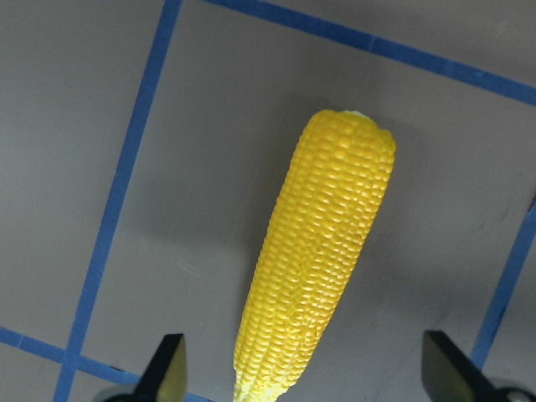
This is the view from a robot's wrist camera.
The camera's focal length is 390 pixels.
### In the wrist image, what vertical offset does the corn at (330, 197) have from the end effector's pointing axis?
Move 5.7 cm up.

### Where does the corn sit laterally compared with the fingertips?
My estimate is 1.6 cm right.

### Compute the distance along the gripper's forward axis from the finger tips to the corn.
It's 3.2 cm.

